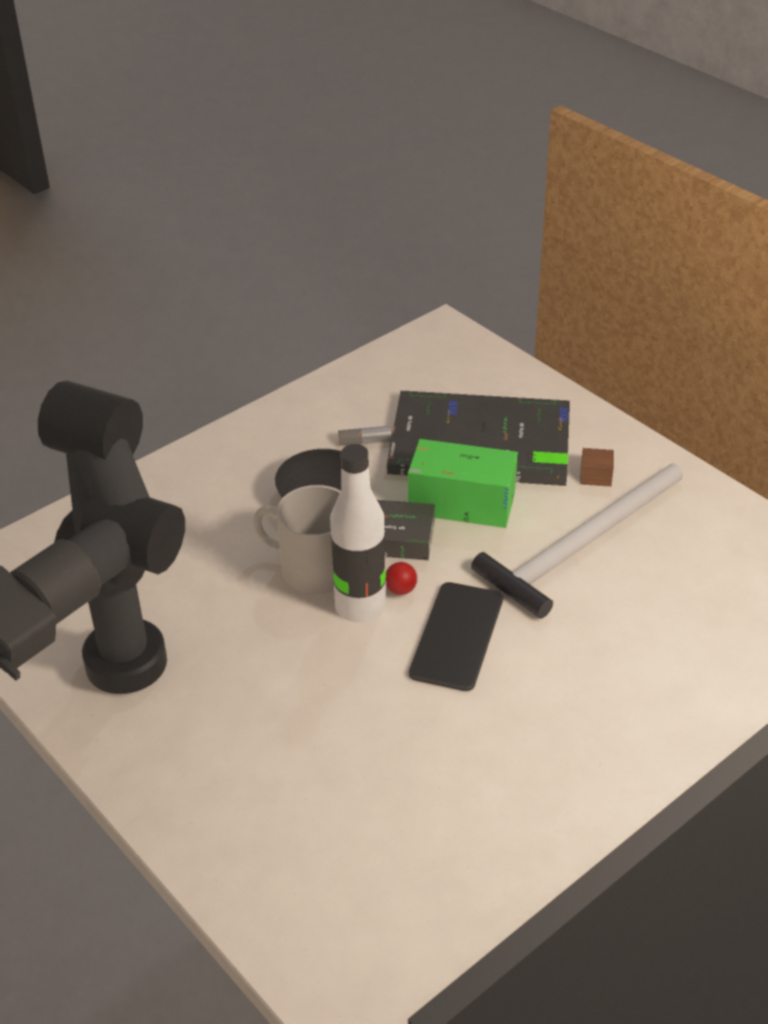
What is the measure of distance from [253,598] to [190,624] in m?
0.082

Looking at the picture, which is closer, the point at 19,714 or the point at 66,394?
the point at 66,394

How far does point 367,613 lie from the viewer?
1.630m

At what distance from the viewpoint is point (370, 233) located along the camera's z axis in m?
3.948

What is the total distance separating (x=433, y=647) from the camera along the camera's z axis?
1.596m

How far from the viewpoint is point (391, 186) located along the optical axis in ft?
13.601

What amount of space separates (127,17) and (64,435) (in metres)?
4.167

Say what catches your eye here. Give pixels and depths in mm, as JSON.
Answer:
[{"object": "box", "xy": [464, 482], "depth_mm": 1720}, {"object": "bottle", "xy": [358, 541], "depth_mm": 1552}]

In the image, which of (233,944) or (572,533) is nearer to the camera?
(233,944)

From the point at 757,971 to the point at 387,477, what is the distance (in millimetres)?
744

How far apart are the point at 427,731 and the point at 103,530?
1.388ft

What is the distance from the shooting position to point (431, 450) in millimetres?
1761

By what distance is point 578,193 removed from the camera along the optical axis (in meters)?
2.119

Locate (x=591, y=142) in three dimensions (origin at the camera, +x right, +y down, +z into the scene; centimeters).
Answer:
(30.2, -53.8, 204.9)

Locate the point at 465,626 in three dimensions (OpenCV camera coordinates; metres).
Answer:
(0.094, 0.132, 1.619)

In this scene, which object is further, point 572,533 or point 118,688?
point 572,533

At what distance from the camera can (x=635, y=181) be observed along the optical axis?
201.7 cm

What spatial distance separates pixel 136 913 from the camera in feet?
7.667
